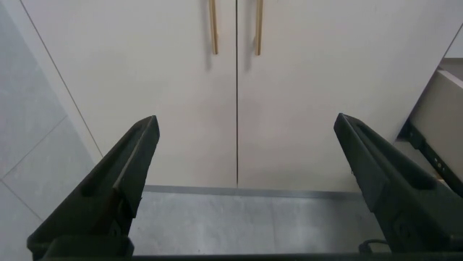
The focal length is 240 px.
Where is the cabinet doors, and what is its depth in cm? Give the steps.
Location: (304, 87)
Endpoints: (238, 96), (419, 96)
Apparent size = 419 − 238 = 181 px
Real size ≈ 41.5 cm
Distance from the camera = focal length × real size ÷ apparent size = 240 × 41.5 ÷ 181 = 55.0 cm
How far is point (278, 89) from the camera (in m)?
0.550
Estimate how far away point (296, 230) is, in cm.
81.2
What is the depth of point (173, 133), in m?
0.651
